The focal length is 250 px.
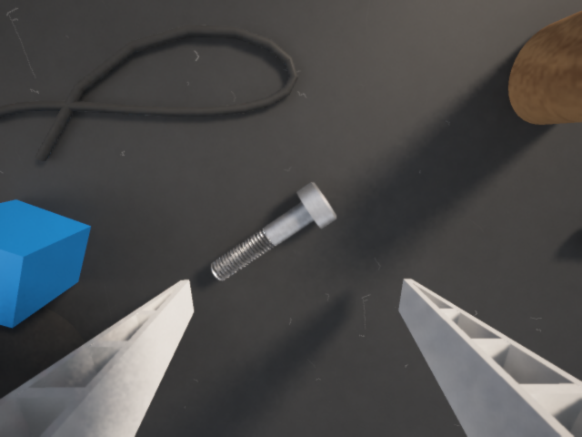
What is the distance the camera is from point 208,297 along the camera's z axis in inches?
5.01

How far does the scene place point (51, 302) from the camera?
124 mm

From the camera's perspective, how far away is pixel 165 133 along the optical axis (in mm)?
103

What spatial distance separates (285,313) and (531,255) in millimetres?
132

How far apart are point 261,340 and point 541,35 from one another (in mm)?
182

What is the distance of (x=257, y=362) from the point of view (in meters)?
0.141

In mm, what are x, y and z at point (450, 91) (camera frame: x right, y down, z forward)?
(67, -53, 103)

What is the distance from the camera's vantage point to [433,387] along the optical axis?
15.4 centimetres

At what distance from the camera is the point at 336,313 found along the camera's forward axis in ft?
0.439

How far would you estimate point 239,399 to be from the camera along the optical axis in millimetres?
149

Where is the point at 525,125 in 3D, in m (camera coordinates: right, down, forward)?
(0.103, -0.041, 0.109)

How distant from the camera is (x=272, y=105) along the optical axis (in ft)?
0.327

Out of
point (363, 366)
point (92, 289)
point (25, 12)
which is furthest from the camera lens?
point (363, 366)

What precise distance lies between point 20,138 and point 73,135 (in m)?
0.021

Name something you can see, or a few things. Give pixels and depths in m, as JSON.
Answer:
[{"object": "bolt", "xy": [276, 231], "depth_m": 0.103}, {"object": "block", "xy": [36, 259], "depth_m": 0.089}]

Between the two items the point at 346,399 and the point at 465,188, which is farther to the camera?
the point at 346,399

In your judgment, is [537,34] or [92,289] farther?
[92,289]

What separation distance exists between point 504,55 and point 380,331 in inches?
5.53
